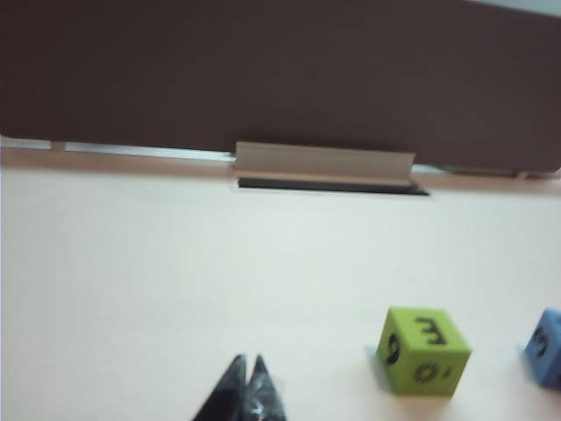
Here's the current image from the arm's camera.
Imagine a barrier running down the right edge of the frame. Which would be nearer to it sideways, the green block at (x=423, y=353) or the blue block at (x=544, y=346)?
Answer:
the blue block
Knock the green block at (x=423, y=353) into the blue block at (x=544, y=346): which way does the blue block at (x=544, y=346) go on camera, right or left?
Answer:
right
